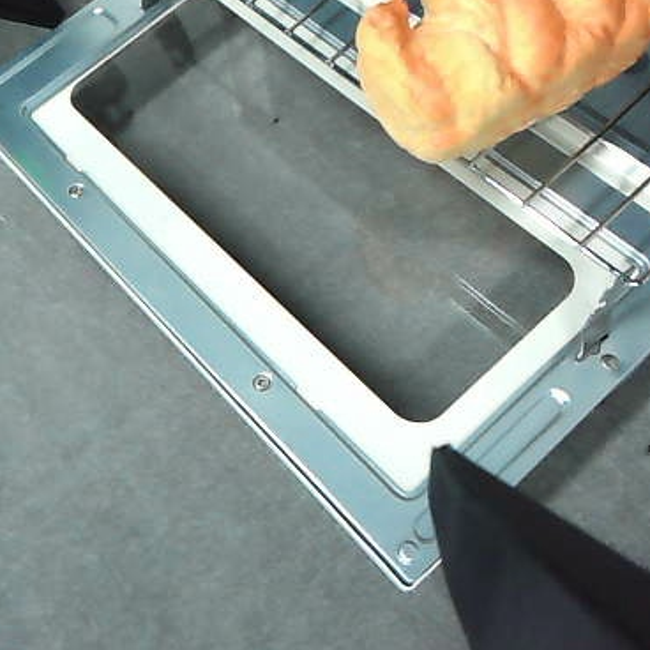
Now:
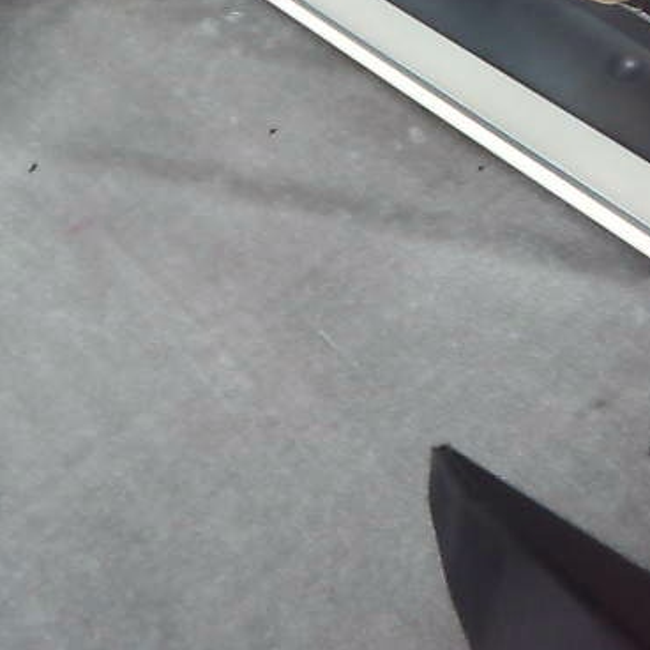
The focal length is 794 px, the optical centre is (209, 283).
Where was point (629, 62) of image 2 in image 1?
moved
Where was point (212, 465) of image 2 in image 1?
[212, 459]
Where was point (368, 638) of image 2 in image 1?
[365, 633]
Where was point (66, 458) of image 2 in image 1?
[65, 451]
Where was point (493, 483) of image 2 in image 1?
on the gripper
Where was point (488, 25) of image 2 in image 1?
hidden
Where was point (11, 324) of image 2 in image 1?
[12, 316]
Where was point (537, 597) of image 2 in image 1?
on the gripper
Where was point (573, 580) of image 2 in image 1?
on the gripper
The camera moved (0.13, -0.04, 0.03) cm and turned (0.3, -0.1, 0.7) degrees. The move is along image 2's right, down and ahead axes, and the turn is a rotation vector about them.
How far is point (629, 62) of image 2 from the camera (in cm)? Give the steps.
Same point in image 1: it moved, so can't triangulate
Depth: about 34.1 cm
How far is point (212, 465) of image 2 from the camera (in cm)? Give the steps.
Same point in image 1: (212, 459)
Lens distortion: small
Without the rotation = (212, 459) rotated by (-0.3, 0.1, -0.7) degrees = (216, 463)
Shift in x = 216 - 212 = 4 px, too small to triangulate
Depth: about 32.8 cm
